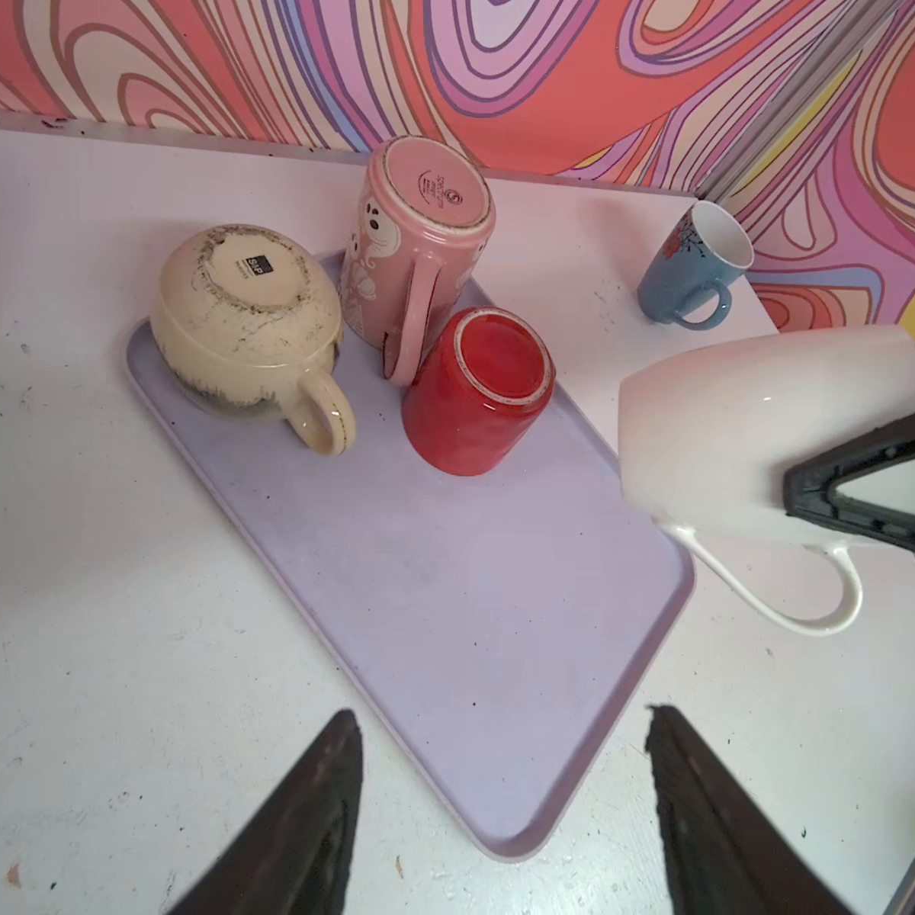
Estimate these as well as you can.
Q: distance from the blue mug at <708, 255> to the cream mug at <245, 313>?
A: about 41.0 centimetres
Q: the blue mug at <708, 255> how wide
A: about 7.6 centimetres
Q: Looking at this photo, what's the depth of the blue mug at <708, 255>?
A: about 48.8 centimetres
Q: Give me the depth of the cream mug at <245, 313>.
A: about 26.2 centimetres
